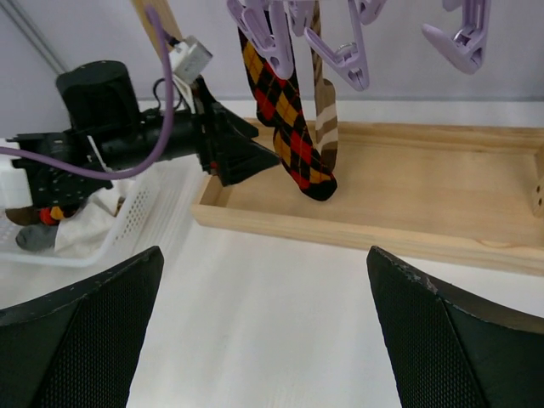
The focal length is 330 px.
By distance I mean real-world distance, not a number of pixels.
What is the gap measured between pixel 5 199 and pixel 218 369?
333mm

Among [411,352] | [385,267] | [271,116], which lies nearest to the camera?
[411,352]

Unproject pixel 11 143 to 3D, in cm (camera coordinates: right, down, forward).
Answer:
(-26.7, -6.5, 33.7)

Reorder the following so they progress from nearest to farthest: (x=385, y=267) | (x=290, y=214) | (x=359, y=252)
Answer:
(x=385, y=267)
(x=359, y=252)
(x=290, y=214)

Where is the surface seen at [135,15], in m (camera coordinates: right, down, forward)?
(-0.301, -0.422, 0.728)

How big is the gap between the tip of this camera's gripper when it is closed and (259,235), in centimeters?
43.1

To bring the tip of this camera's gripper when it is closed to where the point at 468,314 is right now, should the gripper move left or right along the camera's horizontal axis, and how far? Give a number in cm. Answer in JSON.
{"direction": "right", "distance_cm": 5.0}

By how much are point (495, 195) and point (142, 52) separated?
2.665 feet

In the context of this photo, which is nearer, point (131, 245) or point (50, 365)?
point (50, 365)

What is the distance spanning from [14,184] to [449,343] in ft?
1.279

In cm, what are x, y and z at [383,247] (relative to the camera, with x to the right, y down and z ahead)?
(16.7, 6.1, 49.7)

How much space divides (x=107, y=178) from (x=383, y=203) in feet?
1.376

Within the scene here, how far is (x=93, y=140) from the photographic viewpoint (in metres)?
0.354

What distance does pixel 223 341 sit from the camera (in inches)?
19.19

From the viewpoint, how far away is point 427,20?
1.915 ft

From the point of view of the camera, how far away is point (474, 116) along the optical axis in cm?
63.7

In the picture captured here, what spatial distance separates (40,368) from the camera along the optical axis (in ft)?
0.228

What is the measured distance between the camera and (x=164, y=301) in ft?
1.785

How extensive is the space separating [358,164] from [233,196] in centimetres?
24.2

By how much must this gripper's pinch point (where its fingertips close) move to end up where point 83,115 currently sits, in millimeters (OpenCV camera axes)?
(-187, -113, 185)

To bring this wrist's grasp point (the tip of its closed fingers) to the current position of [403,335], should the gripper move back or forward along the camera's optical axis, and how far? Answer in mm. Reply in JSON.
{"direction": "back", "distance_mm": 38}

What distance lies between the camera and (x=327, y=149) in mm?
553

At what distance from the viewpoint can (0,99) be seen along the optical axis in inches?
31.04

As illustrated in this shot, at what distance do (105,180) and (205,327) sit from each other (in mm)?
264

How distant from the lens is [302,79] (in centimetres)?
75.0

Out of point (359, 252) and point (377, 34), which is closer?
point (359, 252)
